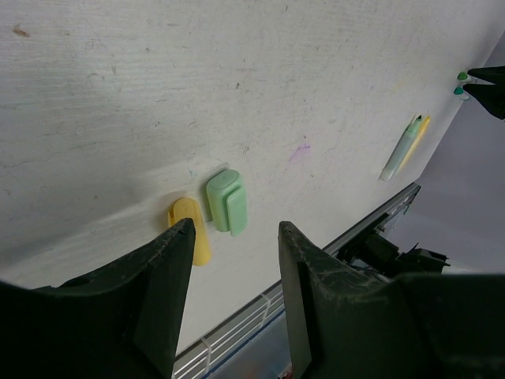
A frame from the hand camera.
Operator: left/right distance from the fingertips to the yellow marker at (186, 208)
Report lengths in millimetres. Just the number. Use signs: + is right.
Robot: -27
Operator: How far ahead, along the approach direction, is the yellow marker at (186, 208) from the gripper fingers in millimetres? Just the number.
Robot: 17
